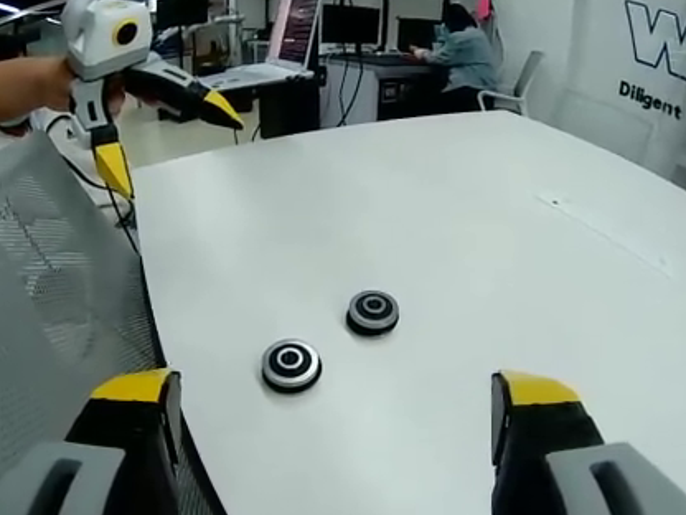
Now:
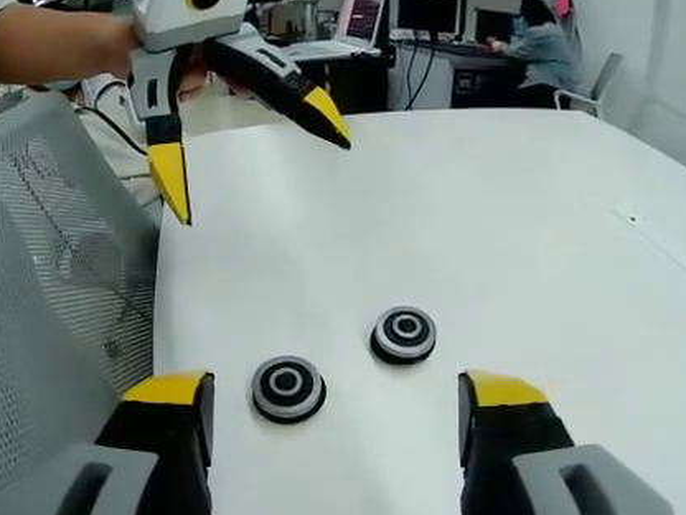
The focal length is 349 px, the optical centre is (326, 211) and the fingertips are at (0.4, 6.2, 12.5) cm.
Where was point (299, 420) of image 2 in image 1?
[303, 389]
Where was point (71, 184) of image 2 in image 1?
[61, 217]
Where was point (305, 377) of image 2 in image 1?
[304, 353]
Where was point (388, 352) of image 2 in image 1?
[361, 325]
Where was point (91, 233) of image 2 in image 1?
[73, 263]
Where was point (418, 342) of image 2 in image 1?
[384, 316]
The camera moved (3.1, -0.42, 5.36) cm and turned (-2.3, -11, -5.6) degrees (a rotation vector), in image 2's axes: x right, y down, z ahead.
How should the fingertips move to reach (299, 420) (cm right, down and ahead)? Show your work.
In image 1: (303, 389)
Lens distortion: large, but it mostly cancels out here
Without the rotation = (303, 389) rotated by (2.3, 11, 5.6) degrees = (354, 372)
Shift in x = 354 - 299 = 55 px
Pixels from centre = 354 - 326 = 28 px
Depth = (focal length × move right - pixels from centre × move ahead) / shift = (349 × 3.1 - 28 × 5.36) / 55 = (1081.9 - 150.08) / 55 = 931.82 / 55 = 16.9 cm
Right of the camera ≈ -1.5 cm
Down from the camera ≈ 11.6 cm
From the fingertips = (right, down, depth) - fingertips = (-1.5, 11.6, 16.9) - (0.4, 6.2, 12.5) = (-1.9, 5.4, 4.4) cm
Is that point where the fingertips would close? no
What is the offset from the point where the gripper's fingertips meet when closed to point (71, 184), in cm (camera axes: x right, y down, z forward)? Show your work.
In image 1: (61, 217)
Lens distortion: large, but it mostly cancels out here
Without the rotation = (61, 217) rotated by (2.3, 11, 5.6) degrees = (155, 183)
Shift in x = 155 - 71 = 84 px
Pixels from centre = 155 - 326 = -171 px
Depth = (focal length × move right - pixels from centre × move ahead) / shift = (349 × 3.1 - (-171) × 5.36) / 84 = (1081.9 - (-916.56)) / 84 = 1998.46 / 84 = 23.8 cm
Right of the camera ≈ -21.6 cm
Down from the camera ≈ -2.3 cm
From the fingertips = (right, down, depth) - fingertips = (-21.6, -2.3, 23.8) - (0.4, 6.2, 12.5) = (-22.0, -8.5, 11.3) cm
Is that point where the fingertips would close? no
